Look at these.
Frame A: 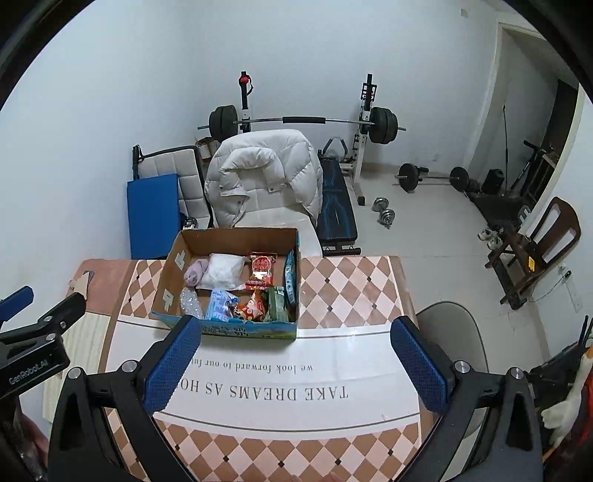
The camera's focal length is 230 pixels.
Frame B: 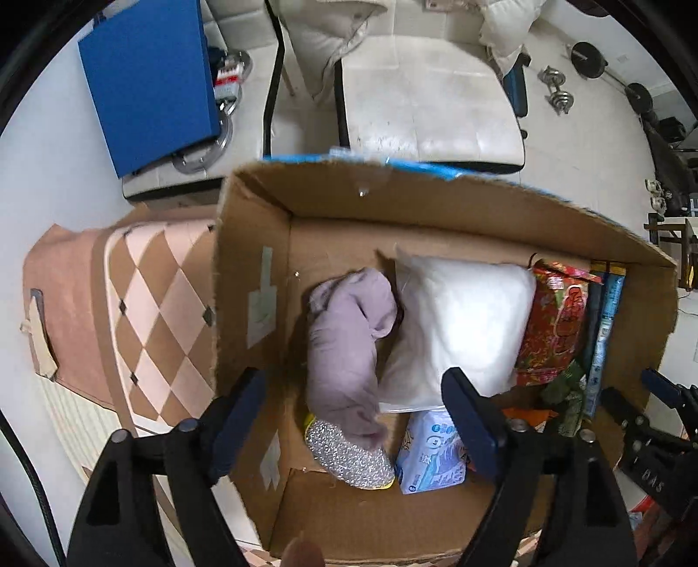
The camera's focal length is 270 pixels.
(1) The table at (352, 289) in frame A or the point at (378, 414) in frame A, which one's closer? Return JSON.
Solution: {"answer": "point at (378, 414) in frame A"}
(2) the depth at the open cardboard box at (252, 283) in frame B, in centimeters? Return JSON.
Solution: {"answer_cm": 12.3}
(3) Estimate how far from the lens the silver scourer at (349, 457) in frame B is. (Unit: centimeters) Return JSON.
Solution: {"answer_cm": 17.4}
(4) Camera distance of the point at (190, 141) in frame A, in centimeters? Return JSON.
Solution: {"answer_cm": 154.9}
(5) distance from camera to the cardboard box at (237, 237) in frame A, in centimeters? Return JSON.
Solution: {"answer_cm": 57.9}
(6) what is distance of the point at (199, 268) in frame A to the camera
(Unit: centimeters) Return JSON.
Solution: {"answer_cm": 55.6}
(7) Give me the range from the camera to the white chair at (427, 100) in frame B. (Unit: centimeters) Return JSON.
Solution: {"answer_cm": 43.9}
